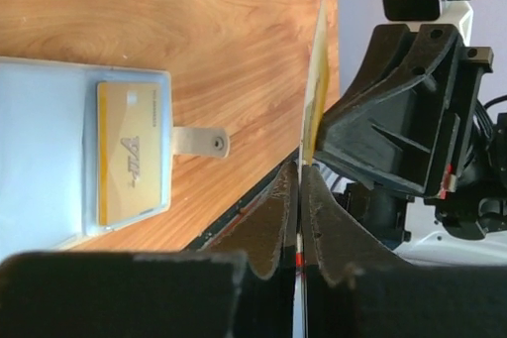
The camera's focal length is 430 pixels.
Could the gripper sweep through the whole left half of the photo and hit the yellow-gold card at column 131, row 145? yes
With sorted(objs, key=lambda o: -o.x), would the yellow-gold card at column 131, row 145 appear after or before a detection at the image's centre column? after
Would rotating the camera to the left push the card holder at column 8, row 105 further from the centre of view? no
